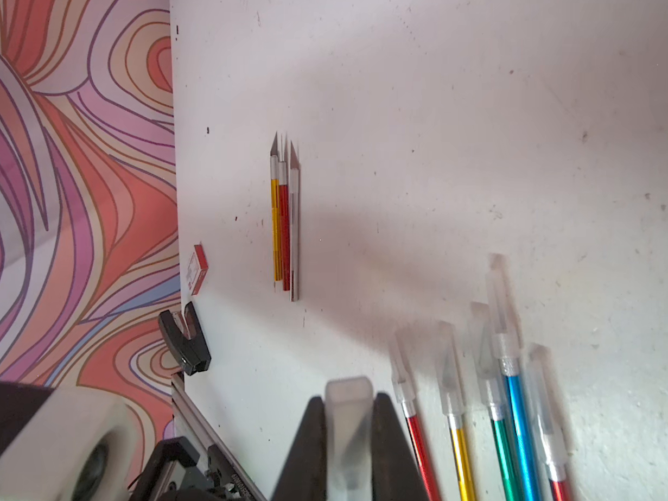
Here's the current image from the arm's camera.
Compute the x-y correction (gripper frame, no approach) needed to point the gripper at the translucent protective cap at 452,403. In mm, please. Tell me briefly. Move 56 millimetres right and 102 millimetres down.
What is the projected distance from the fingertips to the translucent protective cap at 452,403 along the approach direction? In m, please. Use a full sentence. In the pointing direction, the distance still to close between the jaws and the translucent protective cap at 452,403 is 0.080 metres.
